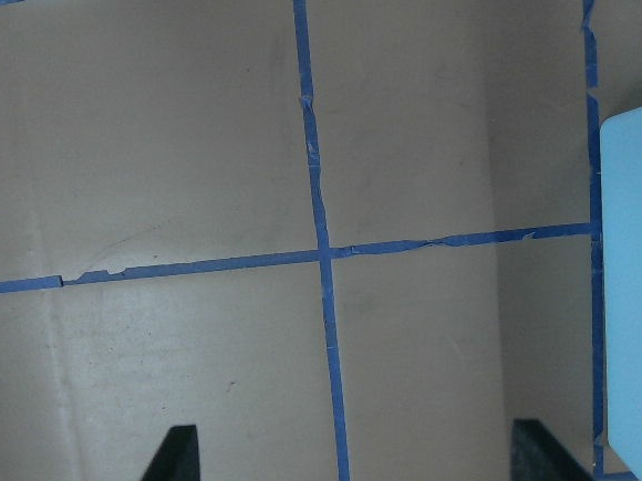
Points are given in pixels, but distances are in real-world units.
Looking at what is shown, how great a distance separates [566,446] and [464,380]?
4.58 inches

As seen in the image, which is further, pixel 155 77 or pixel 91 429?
pixel 91 429

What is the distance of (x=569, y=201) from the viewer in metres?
0.445

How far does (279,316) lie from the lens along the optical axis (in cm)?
45.5

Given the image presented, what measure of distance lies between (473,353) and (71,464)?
383 millimetres

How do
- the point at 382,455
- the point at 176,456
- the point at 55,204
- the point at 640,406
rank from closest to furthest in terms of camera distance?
the point at 176,456, the point at 640,406, the point at 55,204, the point at 382,455

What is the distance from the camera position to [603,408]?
46.9 centimetres

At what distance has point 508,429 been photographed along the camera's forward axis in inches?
18.54

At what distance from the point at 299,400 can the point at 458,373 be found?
146 millimetres

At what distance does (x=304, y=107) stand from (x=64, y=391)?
33.2 centimetres

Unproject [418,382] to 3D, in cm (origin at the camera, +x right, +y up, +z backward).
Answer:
(8.8, -12.8, -46.4)

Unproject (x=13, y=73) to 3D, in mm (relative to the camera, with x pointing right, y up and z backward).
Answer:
(-255, 139, -424)

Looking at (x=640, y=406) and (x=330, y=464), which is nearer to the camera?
(x=640, y=406)

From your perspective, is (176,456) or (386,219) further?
(386,219)

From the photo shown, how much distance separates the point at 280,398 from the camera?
1.524 ft

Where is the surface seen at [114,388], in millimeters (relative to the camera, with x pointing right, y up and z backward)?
(-187, -134, -461)

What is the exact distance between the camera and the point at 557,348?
1.515 feet

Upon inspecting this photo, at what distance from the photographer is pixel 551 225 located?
0.447 m

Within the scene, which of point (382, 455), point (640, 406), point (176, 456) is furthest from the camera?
point (382, 455)

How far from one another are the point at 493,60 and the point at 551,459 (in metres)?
0.378

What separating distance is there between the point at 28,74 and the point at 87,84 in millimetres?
50

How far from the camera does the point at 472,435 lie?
18.55 inches

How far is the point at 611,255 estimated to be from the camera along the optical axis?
43.5 cm
